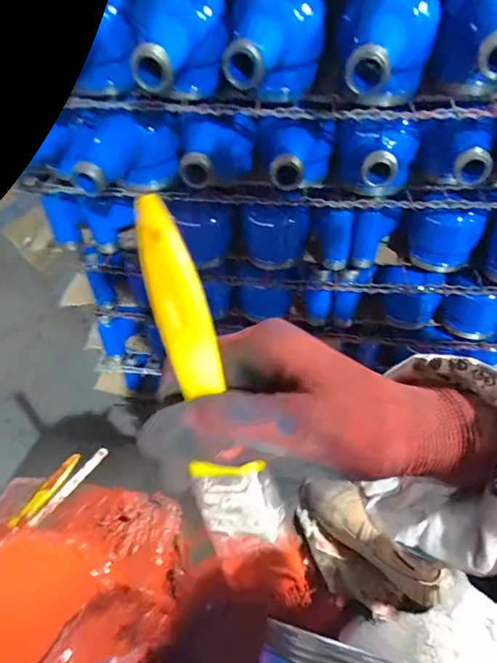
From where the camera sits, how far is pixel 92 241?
0.55m

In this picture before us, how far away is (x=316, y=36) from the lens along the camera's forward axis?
1.161ft

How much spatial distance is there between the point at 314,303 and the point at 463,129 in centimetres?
27.4

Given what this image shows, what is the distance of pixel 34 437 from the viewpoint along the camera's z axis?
93.7cm

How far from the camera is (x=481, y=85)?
37.4 centimetres

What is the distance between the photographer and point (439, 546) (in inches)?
8.72

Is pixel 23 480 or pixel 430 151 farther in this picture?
pixel 23 480

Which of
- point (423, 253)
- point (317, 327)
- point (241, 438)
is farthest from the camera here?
point (317, 327)

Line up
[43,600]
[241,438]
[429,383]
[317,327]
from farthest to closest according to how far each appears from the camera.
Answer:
1. [317,327]
2. [43,600]
3. [429,383]
4. [241,438]

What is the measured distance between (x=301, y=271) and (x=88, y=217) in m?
0.28

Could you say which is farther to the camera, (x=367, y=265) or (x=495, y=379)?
(x=367, y=265)

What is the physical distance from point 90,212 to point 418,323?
0.48 m

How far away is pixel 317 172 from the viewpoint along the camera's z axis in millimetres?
447

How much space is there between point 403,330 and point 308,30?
405mm

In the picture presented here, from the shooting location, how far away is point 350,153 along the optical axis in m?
0.42

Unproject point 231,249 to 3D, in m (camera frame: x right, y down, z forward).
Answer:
(-0.022, -0.107, 0.529)

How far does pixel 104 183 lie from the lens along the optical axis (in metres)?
0.39

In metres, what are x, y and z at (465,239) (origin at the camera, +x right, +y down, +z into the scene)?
(0.260, -0.111, 0.477)

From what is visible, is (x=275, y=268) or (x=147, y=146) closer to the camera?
(x=147, y=146)

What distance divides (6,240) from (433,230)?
4.205 ft

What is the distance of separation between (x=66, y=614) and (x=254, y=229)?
436 millimetres

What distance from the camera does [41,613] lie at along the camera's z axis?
1.288 feet

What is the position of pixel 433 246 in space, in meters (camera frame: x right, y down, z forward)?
(0.229, -0.106, 0.496)
